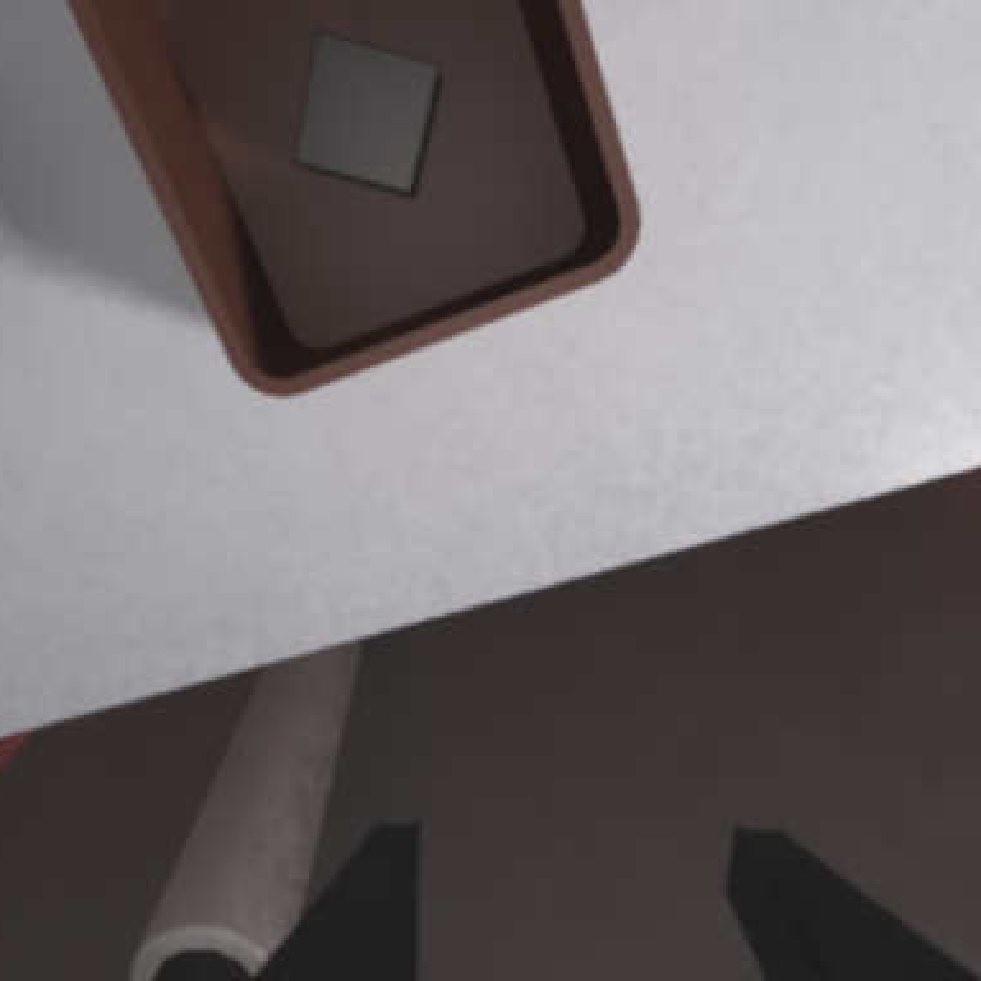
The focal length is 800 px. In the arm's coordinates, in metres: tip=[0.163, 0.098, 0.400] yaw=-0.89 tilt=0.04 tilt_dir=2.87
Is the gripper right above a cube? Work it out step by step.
Cube: pixel (366, 113)
Going straight down, the gripper lands at: (483, 371)
Error right in the picture ≈ -0.049 m
Error up in the picture ≈ 0.104 m
Picture right, in the arm's axes = (cos(yaw), sin(yaw)) = (cos(-0.89), sin(-0.89)) = (0.629, -0.777)
Picture up, in the arm's axes = (-sin(yaw), cos(yaw)) = (0.777, 0.629)
Move = error right × picture right + error up × picture up = -0.049 × (0.629, -0.777) + 0.104 × (0.777, 0.629) = (0.050, 0.103) m
New position = tip + move = (0.163, 0.098) + (0.050, 0.103) = (0.213, 0.201) m
Length of the move = √(0.050² + 0.103²) = 0.114 m
Lined up (within 0.02 m)? 0.114 ≥ 0.02, so no
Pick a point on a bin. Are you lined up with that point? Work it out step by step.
Bin: pixel (353, 243)
Going straight down, the gripper lands at: (483, 371)
Error right in the picture ≈ -0.059 m
Error up in the picture ≈ 0.056 m
Picture right, in the arm's axes = (cos(yaw), sin(yaw)) = (cos(-0.89), sin(-0.89)) = (0.629, -0.777)
Picture up, in the arm's axes = (-sin(yaw), cos(yaw)) = (0.777, 0.629)
Move = error right × picture right + error up × picture up = -0.059 × (0.629, -0.777) + 0.056 × (0.777, 0.629) = (0.006, 0.081) m
New position = tip + move = (0.163, 0.098) + (0.006, 0.081) = (0.169, 0.179) m
Length of the move = √(0.006² + 0.081²) = 0.081 m
Lined up (within 0.02 m)? 0.081 ≥ 0.02, so no
